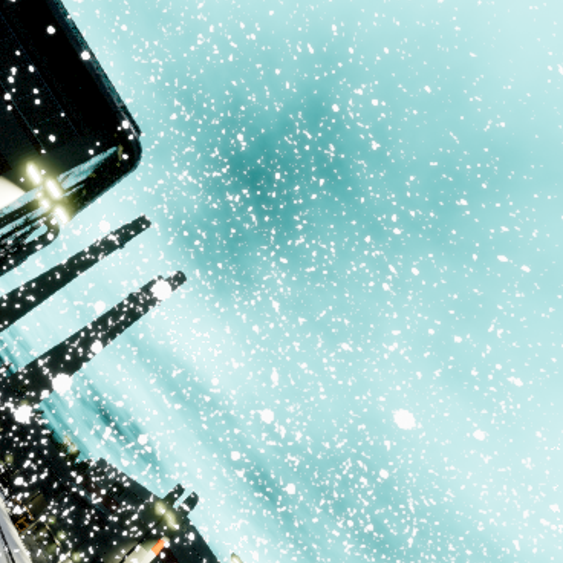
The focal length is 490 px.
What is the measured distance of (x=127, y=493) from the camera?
48.5 m

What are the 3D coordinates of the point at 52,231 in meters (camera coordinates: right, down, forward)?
(-18.65, -4.13, 37.33)

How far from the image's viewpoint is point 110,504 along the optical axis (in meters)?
48.3

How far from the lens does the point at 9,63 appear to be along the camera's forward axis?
17.4 meters

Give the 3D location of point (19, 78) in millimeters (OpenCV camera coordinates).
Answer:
(-10437, -8062, 17583)

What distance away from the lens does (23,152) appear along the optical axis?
17.4 meters

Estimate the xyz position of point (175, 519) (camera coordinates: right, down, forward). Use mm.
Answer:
(-8560, 18118, 38888)

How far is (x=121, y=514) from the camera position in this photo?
46.4m

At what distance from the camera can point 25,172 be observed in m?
17.2

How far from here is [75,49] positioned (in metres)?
17.6

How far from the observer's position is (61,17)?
17.4 meters

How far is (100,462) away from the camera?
57.3m
